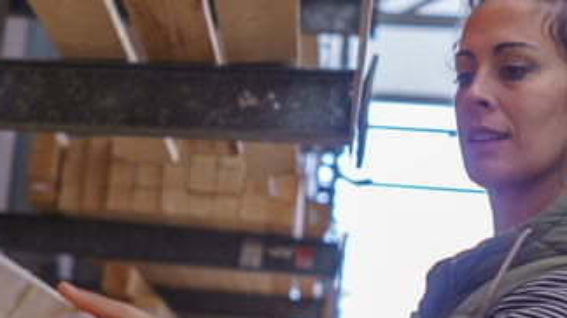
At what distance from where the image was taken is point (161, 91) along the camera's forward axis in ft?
8.87

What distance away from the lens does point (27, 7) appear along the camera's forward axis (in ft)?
16.2

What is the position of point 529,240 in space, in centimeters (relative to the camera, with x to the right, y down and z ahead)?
(37, 12, 167)

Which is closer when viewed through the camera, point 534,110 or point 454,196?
point 534,110

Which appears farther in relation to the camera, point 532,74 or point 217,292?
point 217,292

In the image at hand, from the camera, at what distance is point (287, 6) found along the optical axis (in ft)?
8.61

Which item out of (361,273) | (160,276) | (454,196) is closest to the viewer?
(160,276)

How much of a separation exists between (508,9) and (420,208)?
424 inches

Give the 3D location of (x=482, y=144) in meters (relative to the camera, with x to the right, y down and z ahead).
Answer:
(0.34, -0.02, 1.92)

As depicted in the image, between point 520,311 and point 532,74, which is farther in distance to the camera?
point 532,74

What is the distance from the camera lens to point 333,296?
17.8 feet

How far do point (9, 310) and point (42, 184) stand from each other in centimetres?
358

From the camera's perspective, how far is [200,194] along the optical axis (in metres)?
4.33

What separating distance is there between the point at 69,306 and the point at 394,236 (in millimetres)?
12617

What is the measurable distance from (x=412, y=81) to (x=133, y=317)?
1064 cm

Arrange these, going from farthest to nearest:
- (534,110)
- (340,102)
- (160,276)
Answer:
1. (160,276)
2. (340,102)
3. (534,110)

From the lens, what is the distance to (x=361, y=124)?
2683 millimetres

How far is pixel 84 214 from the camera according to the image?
4503 millimetres

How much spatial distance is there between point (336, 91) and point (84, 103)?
2.08 feet

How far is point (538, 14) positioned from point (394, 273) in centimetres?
1296

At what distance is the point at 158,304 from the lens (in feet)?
16.4

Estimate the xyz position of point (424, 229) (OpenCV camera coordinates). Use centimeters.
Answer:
(170, 87, 1333)

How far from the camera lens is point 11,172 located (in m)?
6.16
